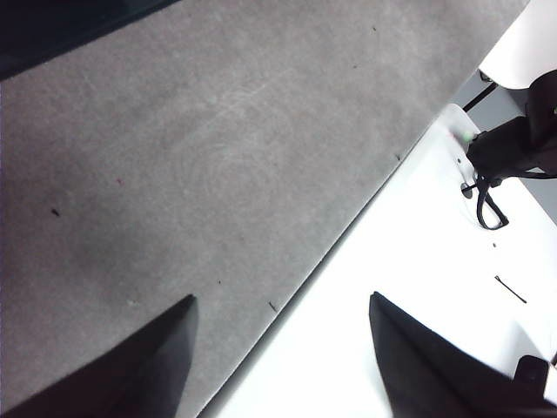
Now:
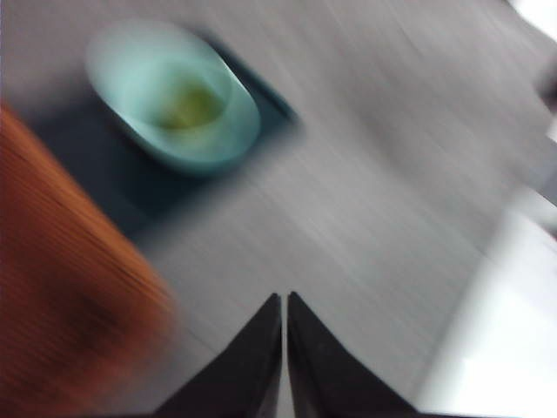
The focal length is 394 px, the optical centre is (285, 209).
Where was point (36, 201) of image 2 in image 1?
out of view
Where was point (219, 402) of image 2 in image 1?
on the gripper
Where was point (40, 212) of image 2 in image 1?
out of view
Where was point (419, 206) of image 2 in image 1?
[343, 96]
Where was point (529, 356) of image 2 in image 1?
[420, 256]
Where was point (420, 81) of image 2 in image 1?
out of view
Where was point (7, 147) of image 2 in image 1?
out of view
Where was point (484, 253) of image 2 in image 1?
[397, 155]
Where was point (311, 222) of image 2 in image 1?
[220, 94]
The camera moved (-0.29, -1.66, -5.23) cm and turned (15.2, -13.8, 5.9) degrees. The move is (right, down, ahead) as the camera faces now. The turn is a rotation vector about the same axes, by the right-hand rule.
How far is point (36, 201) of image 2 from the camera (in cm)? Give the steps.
In image 1: out of view, so can't triangulate
Estimated depth ≈ 29.9 cm
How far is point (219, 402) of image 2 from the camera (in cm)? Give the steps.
In image 1: it moves with the camera, so can't triangulate
Estimated depth ≈ 7.0 cm
